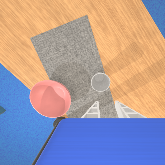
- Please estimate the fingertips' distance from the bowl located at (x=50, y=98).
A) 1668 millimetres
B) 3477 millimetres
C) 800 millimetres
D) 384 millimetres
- D)
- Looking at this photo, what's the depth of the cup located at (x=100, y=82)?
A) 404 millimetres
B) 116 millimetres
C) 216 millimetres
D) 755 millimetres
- A)
